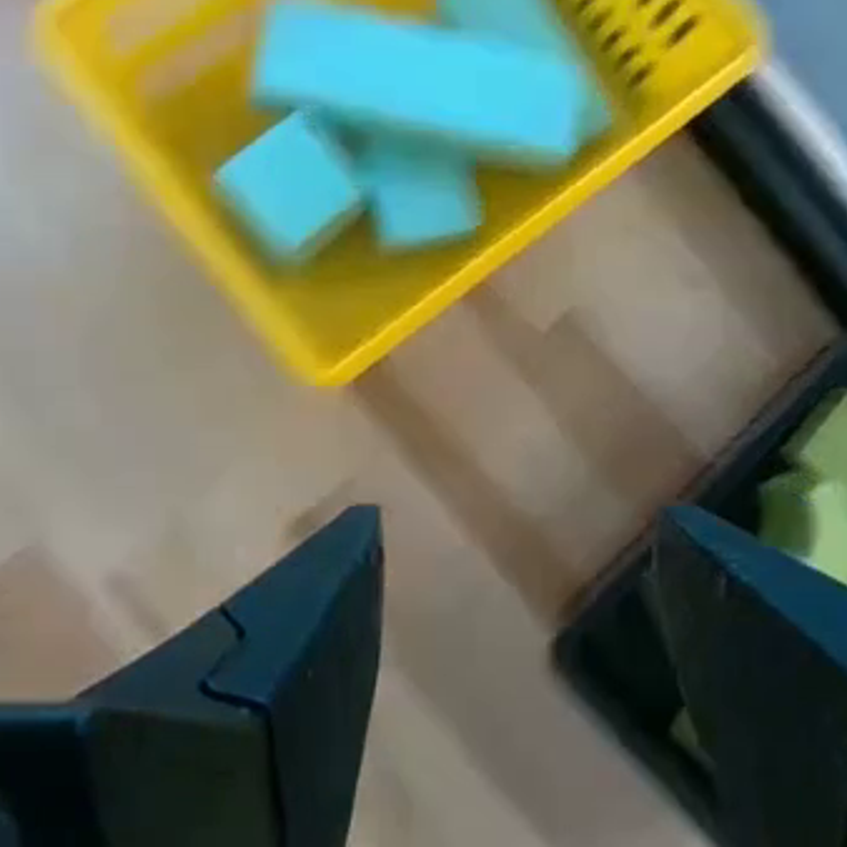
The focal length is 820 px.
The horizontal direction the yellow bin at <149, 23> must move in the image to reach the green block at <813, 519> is right.
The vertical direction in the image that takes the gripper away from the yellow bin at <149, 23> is down.
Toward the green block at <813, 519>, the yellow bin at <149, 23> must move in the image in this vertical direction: down.
